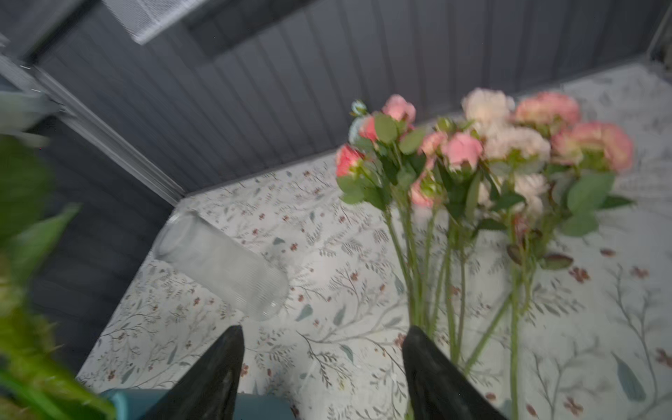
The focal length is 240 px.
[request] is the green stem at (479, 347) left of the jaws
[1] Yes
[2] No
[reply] [2] No
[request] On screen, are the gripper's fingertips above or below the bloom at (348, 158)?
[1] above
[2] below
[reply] [2] below
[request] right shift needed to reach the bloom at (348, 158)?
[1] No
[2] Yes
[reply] [2] Yes
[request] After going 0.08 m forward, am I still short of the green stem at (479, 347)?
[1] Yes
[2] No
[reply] [1] Yes
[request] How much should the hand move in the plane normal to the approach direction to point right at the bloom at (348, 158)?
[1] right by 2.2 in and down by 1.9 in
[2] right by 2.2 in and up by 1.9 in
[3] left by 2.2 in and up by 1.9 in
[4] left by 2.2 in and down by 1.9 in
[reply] [1] right by 2.2 in and down by 1.9 in
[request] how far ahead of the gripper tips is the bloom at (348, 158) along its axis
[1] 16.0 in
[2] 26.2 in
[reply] [1] 16.0 in
